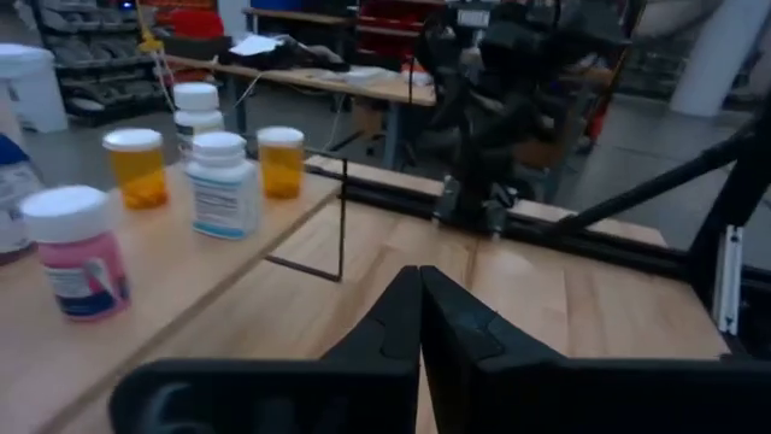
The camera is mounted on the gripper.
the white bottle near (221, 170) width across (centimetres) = 5.1
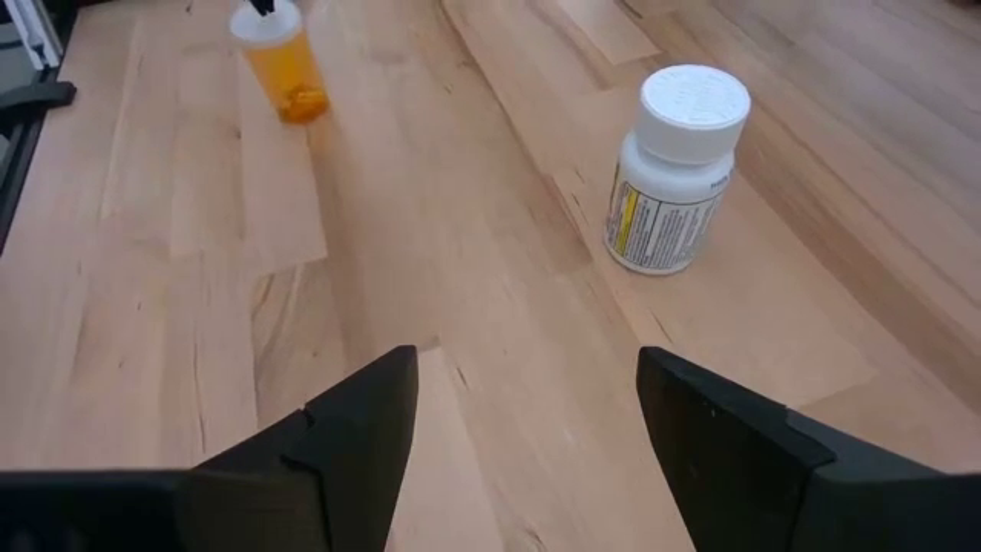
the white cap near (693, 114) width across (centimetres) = 4.0
